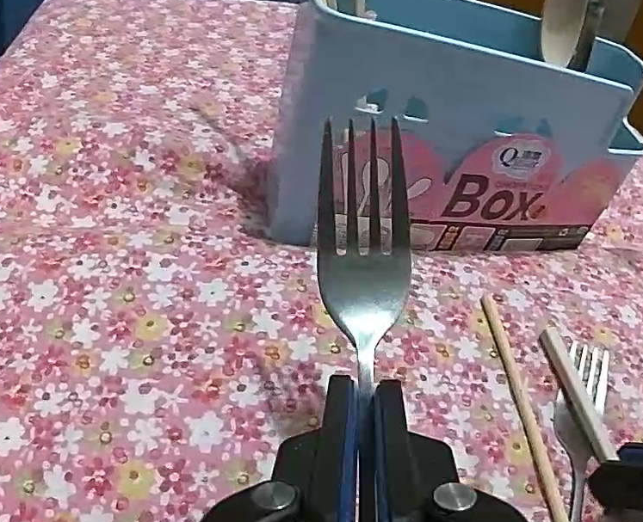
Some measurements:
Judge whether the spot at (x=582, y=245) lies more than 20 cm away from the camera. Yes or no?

Yes

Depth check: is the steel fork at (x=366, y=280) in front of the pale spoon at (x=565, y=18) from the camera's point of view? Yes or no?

Yes

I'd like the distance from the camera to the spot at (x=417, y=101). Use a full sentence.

The camera depth at the spot at (x=417, y=101) is 19.9 cm.

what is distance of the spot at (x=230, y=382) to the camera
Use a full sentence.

The z-distance from the camera to the spot at (x=230, y=382) is 18.3 cm.

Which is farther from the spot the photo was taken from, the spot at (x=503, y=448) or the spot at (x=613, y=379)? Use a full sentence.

Seen from the camera, of the spot at (x=503, y=448) and the spot at (x=613, y=379) the further one is the spot at (x=613, y=379).

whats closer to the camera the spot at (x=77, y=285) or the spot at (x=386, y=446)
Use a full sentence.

Of the two, the spot at (x=77, y=285) and the spot at (x=386, y=446), the one nearest the camera is the spot at (x=386, y=446).

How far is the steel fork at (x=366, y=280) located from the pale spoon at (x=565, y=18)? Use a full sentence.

Measured point to point, the steel fork at (x=366, y=280) and the pale spoon at (x=565, y=18) are 19.7 cm apart.

